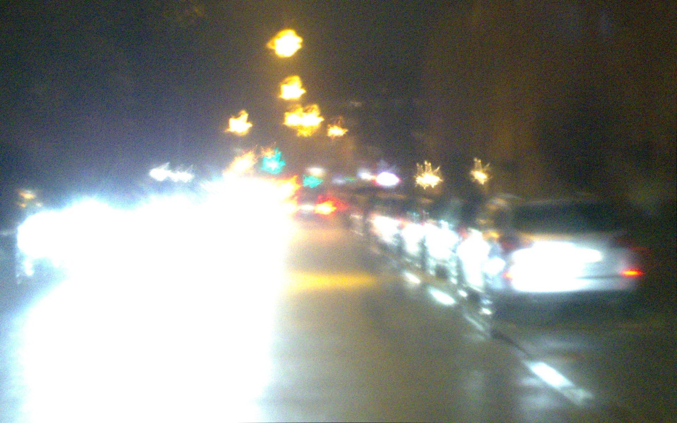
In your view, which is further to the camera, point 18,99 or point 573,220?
point 18,99

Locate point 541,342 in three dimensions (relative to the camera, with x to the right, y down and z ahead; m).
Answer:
(2.23, 1.46, 13.18)

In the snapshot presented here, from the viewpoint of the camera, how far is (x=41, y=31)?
127 ft

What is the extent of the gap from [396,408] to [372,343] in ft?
12.3

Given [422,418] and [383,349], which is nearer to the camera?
[422,418]

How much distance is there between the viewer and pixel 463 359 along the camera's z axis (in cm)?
1109

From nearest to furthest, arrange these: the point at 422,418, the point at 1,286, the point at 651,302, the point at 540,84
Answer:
the point at 422,418
the point at 651,302
the point at 1,286
the point at 540,84

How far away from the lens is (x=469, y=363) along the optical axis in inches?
425

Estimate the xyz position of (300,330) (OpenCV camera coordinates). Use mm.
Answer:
(-391, 1341, 13249)

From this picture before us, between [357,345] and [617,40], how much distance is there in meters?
42.4

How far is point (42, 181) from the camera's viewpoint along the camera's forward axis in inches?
2194

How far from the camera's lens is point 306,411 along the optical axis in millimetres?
8379

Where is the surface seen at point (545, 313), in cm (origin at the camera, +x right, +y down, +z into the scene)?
(235, 118, 1354)

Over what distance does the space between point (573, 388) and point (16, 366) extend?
20.6 ft

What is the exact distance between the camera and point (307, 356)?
1133cm

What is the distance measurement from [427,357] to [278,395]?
2.44 m

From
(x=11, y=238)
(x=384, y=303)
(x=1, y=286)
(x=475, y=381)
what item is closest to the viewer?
(x=475, y=381)

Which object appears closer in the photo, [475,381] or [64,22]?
[475,381]

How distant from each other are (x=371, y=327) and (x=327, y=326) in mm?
510

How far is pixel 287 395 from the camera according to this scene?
8993mm

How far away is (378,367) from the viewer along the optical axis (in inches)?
416

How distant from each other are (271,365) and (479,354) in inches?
81.0

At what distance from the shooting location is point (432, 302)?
54.9ft
